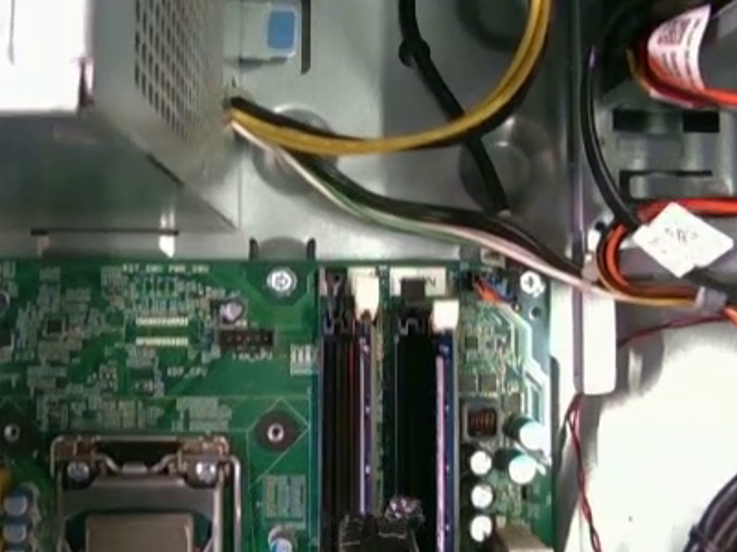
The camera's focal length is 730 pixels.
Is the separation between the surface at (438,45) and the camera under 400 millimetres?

Yes

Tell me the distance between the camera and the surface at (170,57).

111 millimetres

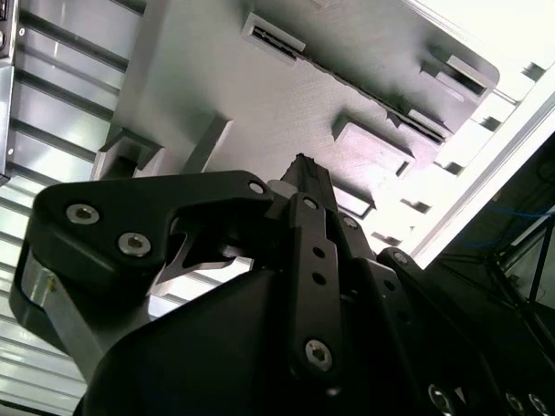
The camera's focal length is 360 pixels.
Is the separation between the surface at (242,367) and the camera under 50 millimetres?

No

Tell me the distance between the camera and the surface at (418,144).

252 millimetres

